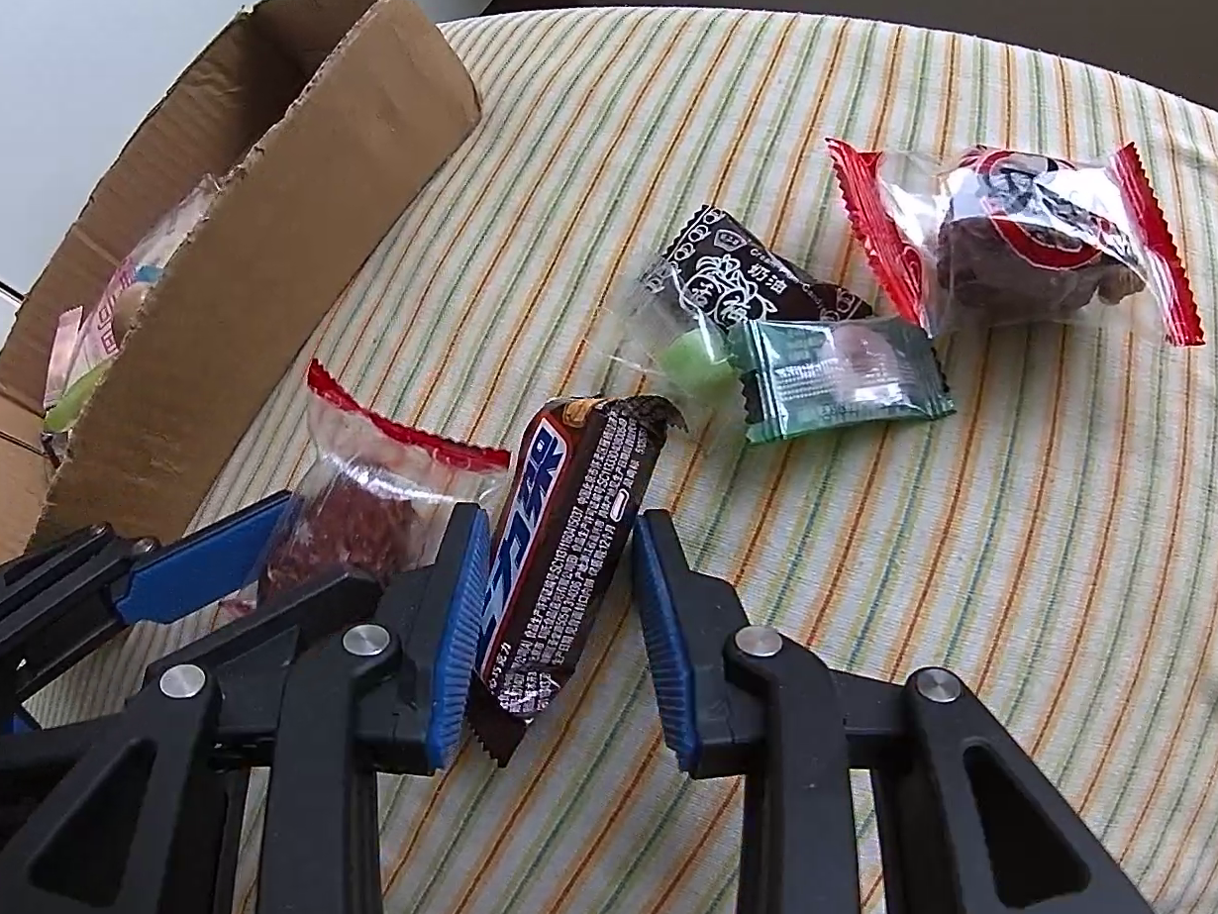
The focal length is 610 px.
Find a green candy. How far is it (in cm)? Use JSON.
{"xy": [836, 368], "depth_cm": 11.4}
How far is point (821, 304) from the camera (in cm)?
12.3
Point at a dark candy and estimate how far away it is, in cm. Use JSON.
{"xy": [737, 274], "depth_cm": 13.1}
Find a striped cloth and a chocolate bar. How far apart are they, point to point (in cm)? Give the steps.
Striped cloth: at (946, 637), depth ≈ 9.1 cm
Chocolate bar: at (570, 538), depth ≈ 10.9 cm
Gap across the image ≈ 7.5 cm
Depth gap = 10.9 - 9.1 = 1.8 cm
Straight-line distance = sqrt(gap across the image^2 + depth gap^2) = sqrt(7.5^2 + 1.8^2) = 7.7 cm
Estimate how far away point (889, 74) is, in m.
0.146
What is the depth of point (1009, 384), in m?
0.104
